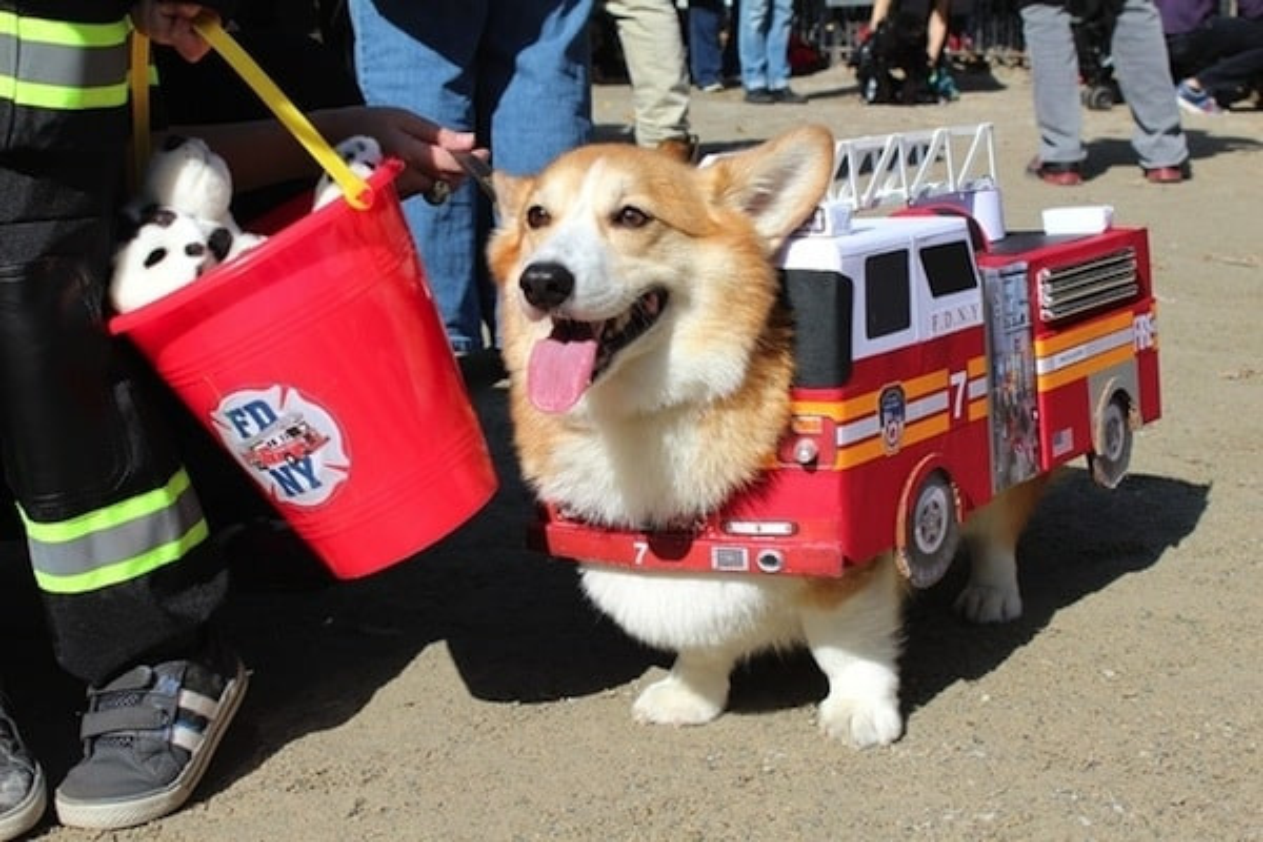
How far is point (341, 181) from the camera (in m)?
2.68
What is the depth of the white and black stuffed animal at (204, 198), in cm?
256.1
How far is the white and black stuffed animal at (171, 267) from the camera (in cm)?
244.3
